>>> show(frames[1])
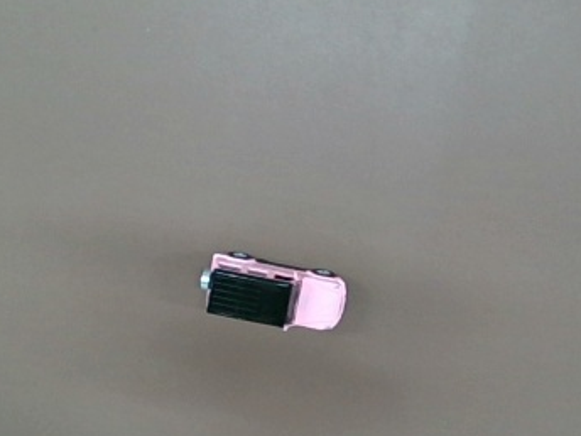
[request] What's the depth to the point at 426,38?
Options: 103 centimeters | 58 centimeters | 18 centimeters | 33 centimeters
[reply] 58 centimeters
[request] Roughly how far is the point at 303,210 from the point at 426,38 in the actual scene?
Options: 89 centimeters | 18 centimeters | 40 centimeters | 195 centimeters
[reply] 18 centimeters
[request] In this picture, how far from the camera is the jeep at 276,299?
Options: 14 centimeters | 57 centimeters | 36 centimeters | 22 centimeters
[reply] 57 centimeters
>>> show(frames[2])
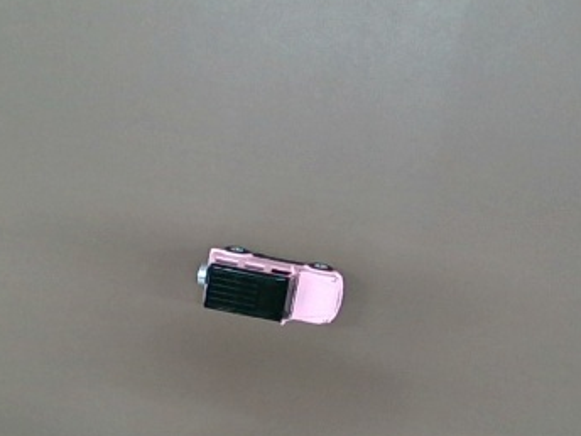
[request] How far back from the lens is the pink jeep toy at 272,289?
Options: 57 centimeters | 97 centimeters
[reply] 57 centimeters
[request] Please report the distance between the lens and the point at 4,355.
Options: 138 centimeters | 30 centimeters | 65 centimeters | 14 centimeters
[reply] 65 centimeters
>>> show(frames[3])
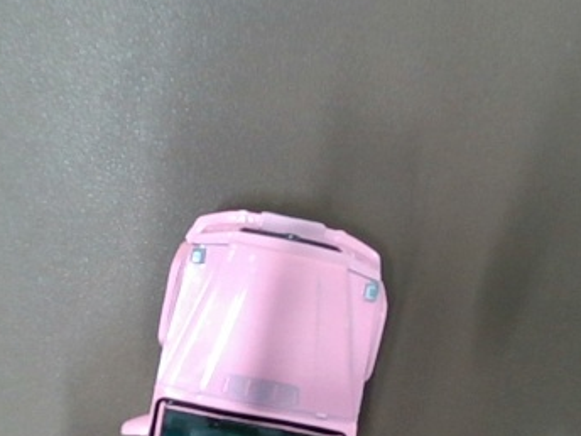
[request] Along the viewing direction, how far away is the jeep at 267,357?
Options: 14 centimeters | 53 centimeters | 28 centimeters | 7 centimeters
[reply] 14 centimeters
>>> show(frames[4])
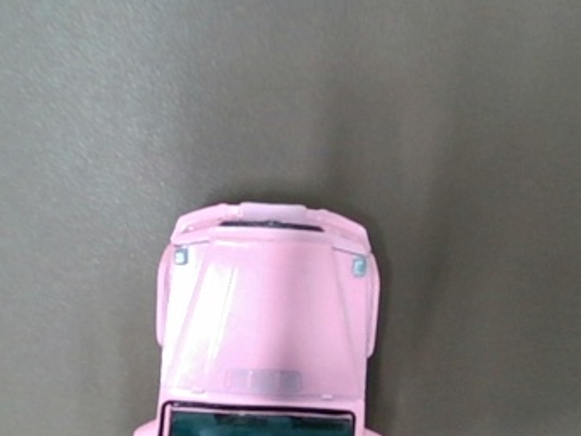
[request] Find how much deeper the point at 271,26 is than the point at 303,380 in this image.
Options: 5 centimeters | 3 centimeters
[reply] 3 centimeters
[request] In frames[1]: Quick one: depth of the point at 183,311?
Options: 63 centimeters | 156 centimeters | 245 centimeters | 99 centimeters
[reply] 63 centimeters
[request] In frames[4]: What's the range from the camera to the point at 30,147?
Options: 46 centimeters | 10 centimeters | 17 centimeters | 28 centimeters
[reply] 17 centimeters
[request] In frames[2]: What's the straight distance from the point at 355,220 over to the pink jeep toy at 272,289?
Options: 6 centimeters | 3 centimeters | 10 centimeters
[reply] 10 centimeters
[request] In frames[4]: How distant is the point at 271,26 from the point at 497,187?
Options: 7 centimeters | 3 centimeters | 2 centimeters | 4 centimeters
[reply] 7 centimeters
